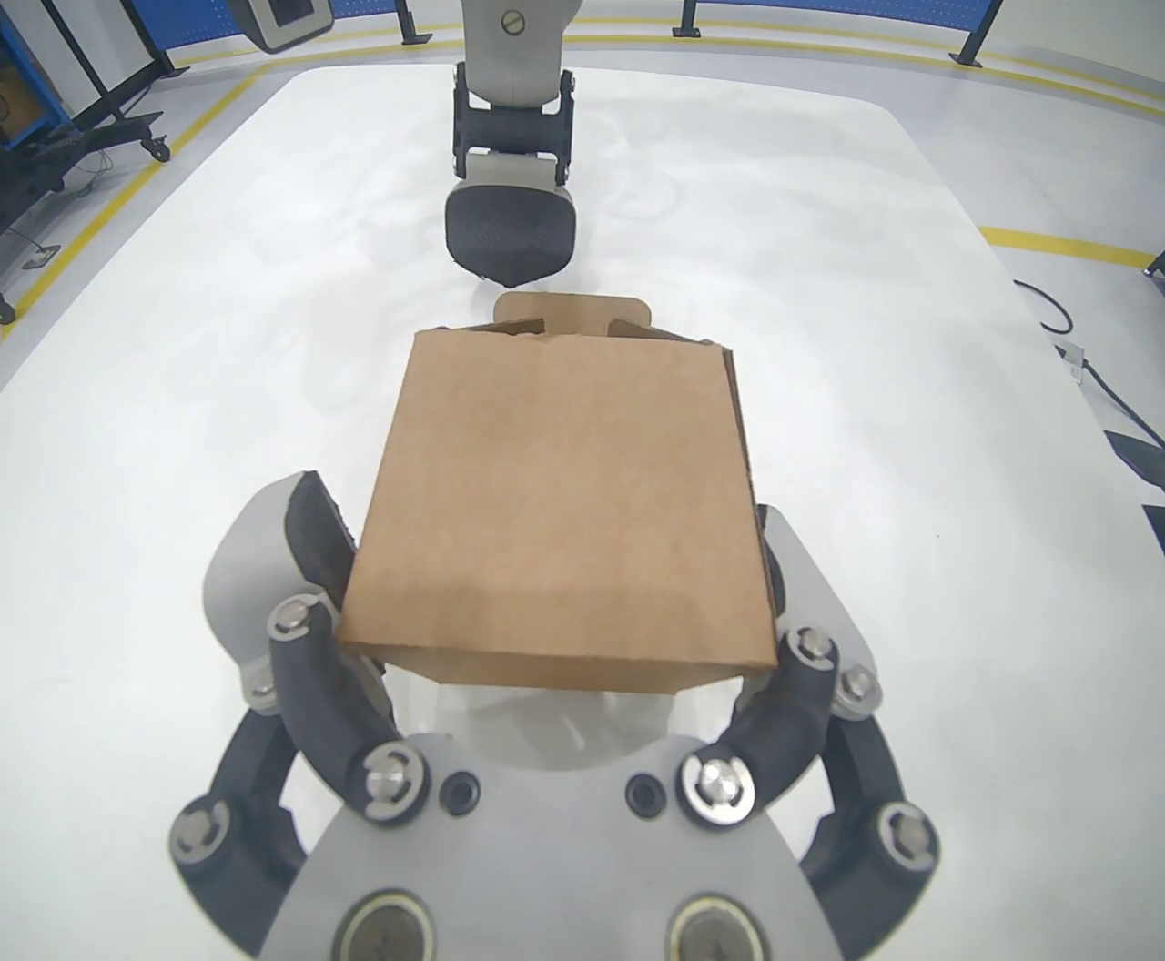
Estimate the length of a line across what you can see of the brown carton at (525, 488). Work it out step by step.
True size ≈ 8.4 cm
Endpoints: (375, 481), (755, 501)
Apparent size = sqrt((755 - 375)^2 + (501 - 481)^2) = 381 px
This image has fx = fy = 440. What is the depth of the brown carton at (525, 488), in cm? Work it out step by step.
Distance = focal length * true size / apparent size = 440 * 8.4 / 381 = 9.7 cm
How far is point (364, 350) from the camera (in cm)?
22.3
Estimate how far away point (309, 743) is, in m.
0.067
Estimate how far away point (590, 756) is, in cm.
13.6
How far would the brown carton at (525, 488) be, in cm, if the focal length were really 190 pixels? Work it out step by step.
Distance = focal length * true size / apparent size = 190 * 8.4 / 381 = 4.2 cm
